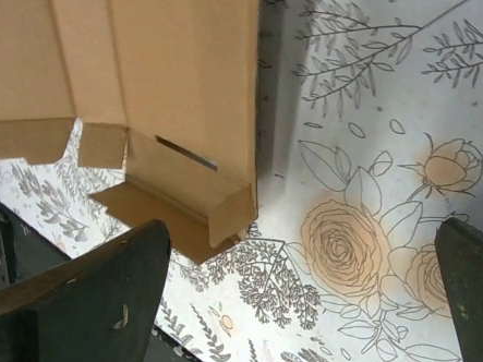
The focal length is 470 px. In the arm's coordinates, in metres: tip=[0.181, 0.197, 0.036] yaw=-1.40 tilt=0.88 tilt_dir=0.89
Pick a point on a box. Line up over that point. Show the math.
Box: pixel (39, 15)
Going straight down, the gripper lands at: (356, 204)
Gap right in the image ≈ -0.129 m
Gap up in the image ≈ 0.070 m
Image right, in the arm's axes = (cos(yaw), sin(yaw)) = (cos(-1.40), sin(-1.40)) = (0.170, -0.985)
Image up, in the arm's axes = (-sin(yaw), cos(yaw)) = (0.985, 0.170)
Move = gap right × image right + gap up × image up = -0.129 × (0.170, -0.985) + 0.070 × (0.985, 0.170) = (0.047, 0.139) m
Target = tip + move = (0.181, 0.197) + (0.047, 0.139) = (0.228, 0.336) m
Length of the move = √(0.047² + 0.139²) = 0.147 m
Already lined up (within 0.02 m)? 0.147 ≥ 0.02, so no
